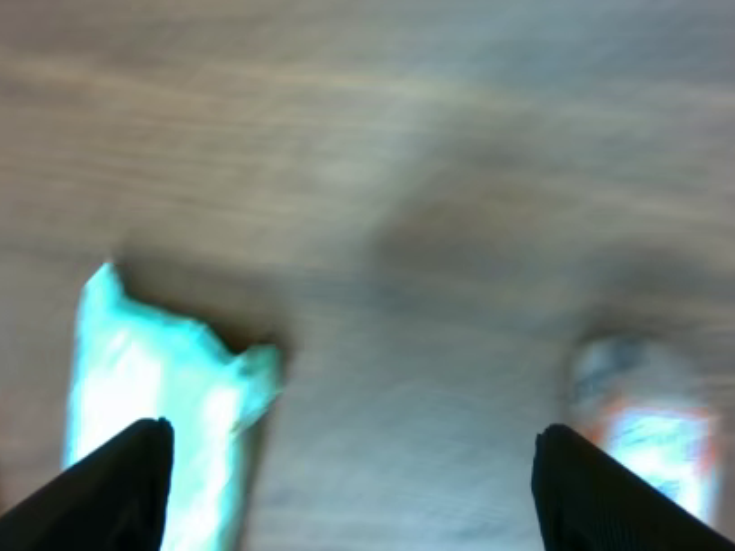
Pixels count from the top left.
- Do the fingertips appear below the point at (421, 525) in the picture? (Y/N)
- N
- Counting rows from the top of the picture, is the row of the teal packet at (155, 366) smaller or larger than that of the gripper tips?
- smaller
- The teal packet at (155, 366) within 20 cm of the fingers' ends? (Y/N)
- Y
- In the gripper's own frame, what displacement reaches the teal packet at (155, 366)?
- left by 6.9 cm, down by 5.1 cm, forward by 9.0 cm
